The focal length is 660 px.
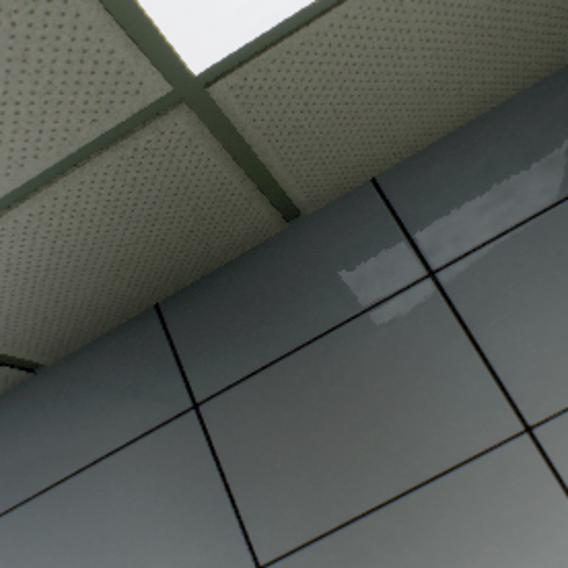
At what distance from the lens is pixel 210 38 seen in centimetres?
127

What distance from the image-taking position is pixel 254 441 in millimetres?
1955

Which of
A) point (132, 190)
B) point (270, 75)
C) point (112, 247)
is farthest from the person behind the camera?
point (112, 247)

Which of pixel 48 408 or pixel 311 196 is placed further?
pixel 48 408

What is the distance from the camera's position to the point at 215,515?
1.93 metres

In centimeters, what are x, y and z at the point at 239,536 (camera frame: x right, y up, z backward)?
(-13, -70, -190)

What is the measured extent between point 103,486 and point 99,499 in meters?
0.04

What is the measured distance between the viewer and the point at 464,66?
1.74m

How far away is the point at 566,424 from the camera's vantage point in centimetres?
172

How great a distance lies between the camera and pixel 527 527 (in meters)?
1.69

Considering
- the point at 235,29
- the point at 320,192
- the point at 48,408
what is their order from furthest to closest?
the point at 48,408, the point at 320,192, the point at 235,29

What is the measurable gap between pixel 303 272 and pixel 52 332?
0.80m

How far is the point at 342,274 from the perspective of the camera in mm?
2008

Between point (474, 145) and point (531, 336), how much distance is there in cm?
60

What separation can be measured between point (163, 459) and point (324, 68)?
4.08ft

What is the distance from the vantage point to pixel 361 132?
1.81 m

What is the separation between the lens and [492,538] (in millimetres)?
1702

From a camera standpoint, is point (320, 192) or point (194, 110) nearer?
point (194, 110)

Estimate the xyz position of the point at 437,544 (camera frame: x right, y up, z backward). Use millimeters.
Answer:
(389, -657, -1738)

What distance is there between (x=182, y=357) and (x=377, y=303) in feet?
2.10

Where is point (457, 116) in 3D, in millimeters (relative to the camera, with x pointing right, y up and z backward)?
(520, 509, -1956)

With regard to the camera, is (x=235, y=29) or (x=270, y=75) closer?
(x=235, y=29)

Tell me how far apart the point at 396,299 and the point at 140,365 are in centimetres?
84
